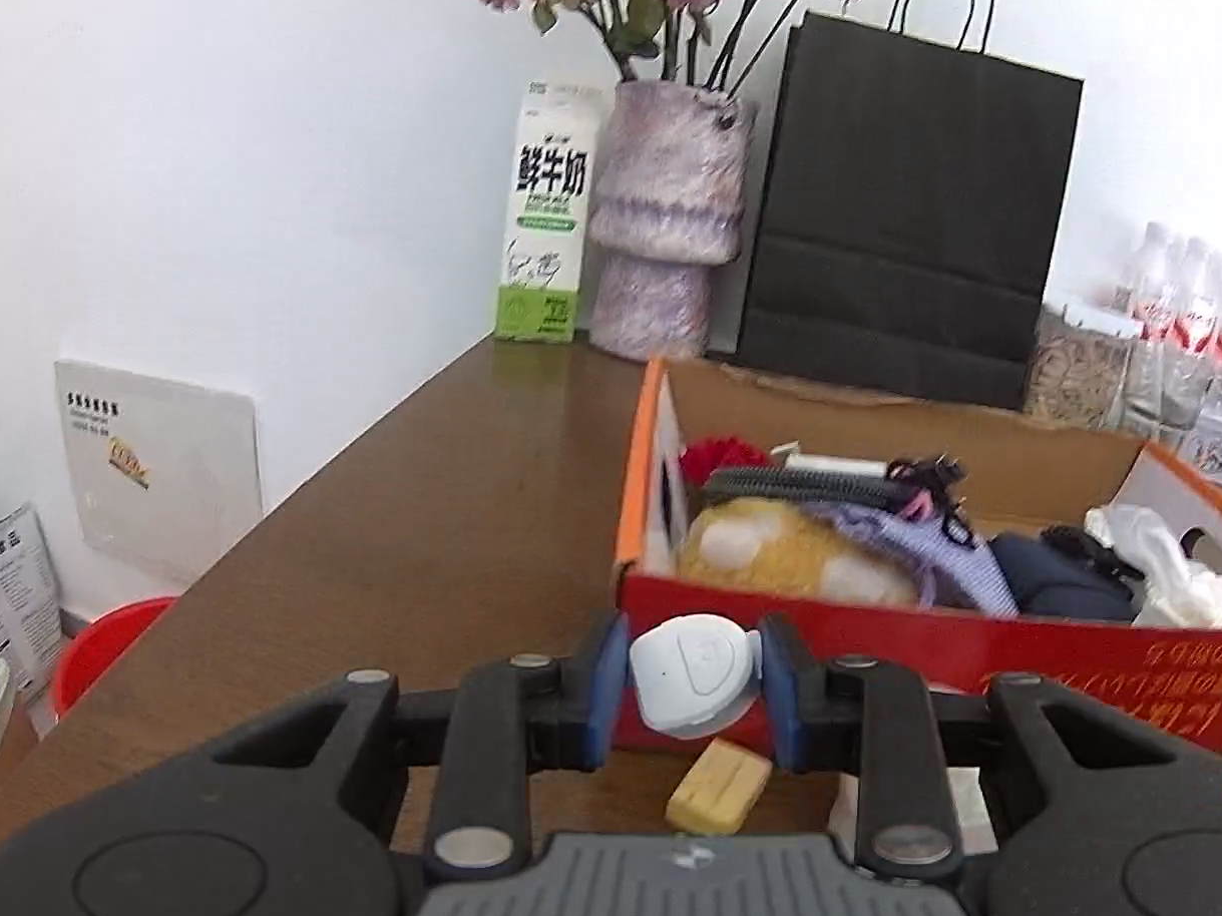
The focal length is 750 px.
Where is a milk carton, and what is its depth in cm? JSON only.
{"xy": [544, 215], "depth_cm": 62.8}
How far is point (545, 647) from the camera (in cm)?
28.2
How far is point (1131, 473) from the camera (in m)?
0.440
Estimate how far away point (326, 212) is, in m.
0.731
